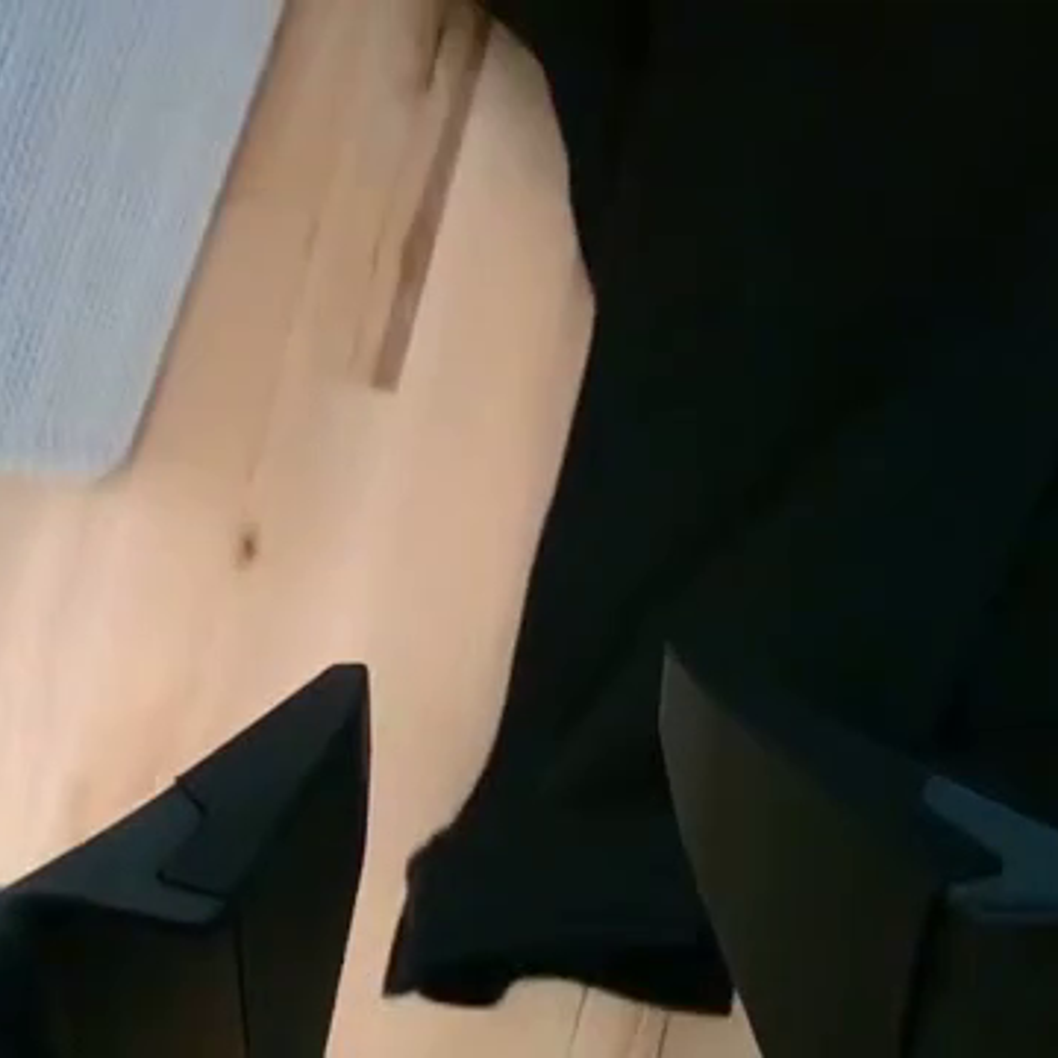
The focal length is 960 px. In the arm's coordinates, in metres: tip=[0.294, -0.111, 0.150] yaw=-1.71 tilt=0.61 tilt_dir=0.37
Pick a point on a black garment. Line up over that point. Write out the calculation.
Black garment: at (959, 480)
Going straight down, the gripper lands at: (655, 706)
Offset right in the image ~ 0.078 m
Offset up in the image ~ 0.054 m
Image right, in the arm's axes = (cos(yaw), sin(yaw)) = (cos(-1.71), sin(-1.71)) = (-0.139, -0.990)
Image up, in the arm's axes = (-sin(yaw), cos(yaw)) = (0.990, -0.139)
Move = offset right * image right + offset up * image up = 0.078 * (-0.139, -0.990) + 0.054 * (0.990, -0.139) = (0.043, -0.085) m
Goal = tip + move = (0.294, -0.111) + (0.043, -0.085) = (0.337, -0.196) m
Distance to move = sqrt(0.043**2 + (-0.085)**2) = 0.095 m
Lined up before the move (within 0.02 m)? 0.095 >= 0.02, so no
